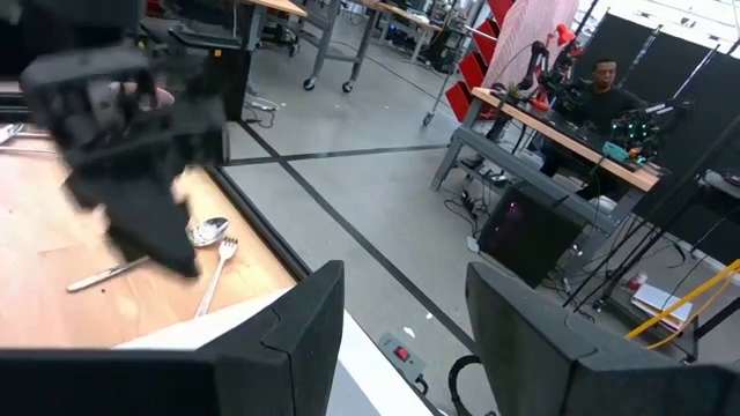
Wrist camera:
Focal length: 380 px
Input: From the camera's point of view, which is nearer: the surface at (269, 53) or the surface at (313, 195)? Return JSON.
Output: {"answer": "surface at (313, 195)"}
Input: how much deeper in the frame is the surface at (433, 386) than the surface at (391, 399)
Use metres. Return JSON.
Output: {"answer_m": 1.08}
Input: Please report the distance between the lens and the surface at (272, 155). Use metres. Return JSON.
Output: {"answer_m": 2.55}
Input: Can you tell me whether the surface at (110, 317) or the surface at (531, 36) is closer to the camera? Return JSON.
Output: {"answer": "surface at (110, 317)"}
